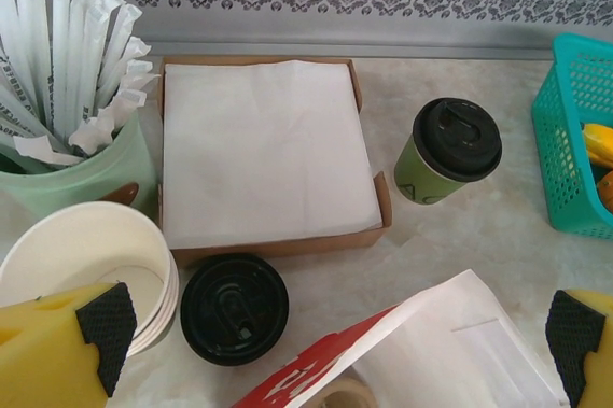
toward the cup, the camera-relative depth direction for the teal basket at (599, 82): closer
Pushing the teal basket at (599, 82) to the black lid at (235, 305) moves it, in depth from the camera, closer
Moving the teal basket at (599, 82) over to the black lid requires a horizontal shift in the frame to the left.
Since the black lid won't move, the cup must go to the left in the image to meet it.
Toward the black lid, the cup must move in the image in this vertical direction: down.
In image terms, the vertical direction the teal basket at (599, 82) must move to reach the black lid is down.
